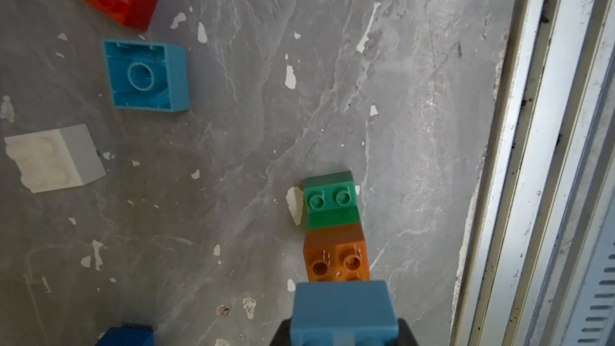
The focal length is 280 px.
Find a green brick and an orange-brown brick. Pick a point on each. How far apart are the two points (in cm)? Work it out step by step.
Green brick: pixel (324, 219), depth ≈ 15.6 cm
Orange-brown brick: pixel (335, 248), depth ≈ 13.5 cm
Gap across the image ≈ 1.2 cm
Depth gap = 15.6 − 13.5 = 2.1 cm
Distance = √(gap across the image² + depth gap²) = √(1.2² + 2.1²) = 2.4 cm
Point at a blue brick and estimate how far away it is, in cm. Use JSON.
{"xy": [147, 67], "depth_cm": 14.0}
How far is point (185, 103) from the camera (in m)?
0.158
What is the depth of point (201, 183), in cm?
18.2
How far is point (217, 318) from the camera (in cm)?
21.5
